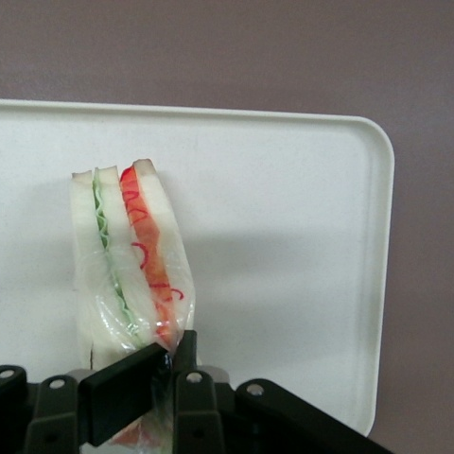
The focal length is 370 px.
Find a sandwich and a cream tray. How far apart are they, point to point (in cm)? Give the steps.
Sandwich: at (131, 256), depth ≈ 16.0 cm
Cream tray: at (292, 236), depth ≈ 26.7 cm
Difference across the image ≈ 9.7 cm
Depth difference = 26.7 − 16.0 = 10.7 cm
Distance = √(difference across the image² + depth difference²) = √(9.7² + 10.7²) = 14.4 cm
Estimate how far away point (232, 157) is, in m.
0.251
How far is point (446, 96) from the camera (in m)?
0.282
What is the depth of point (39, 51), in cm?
21.9
